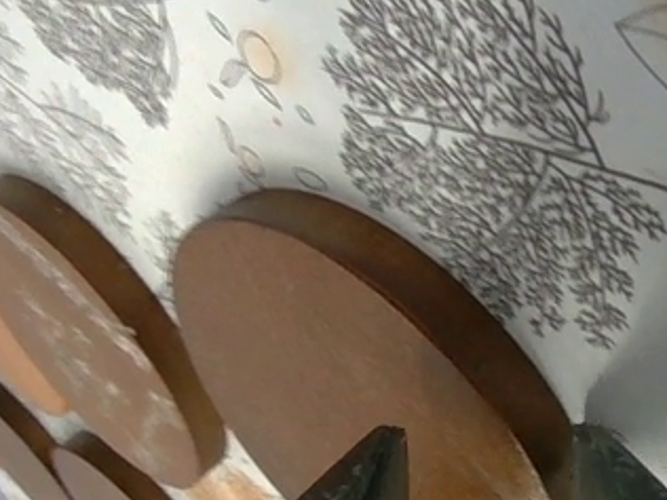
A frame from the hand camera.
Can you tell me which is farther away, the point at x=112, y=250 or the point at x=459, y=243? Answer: I'd go with the point at x=112, y=250.
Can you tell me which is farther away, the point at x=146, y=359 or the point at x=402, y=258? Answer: I'd go with the point at x=146, y=359.
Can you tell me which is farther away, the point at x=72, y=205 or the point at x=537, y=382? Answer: I'd go with the point at x=72, y=205.
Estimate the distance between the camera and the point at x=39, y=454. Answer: That's 45.3 cm.
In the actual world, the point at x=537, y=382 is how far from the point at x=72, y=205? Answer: Close to 15.5 cm.
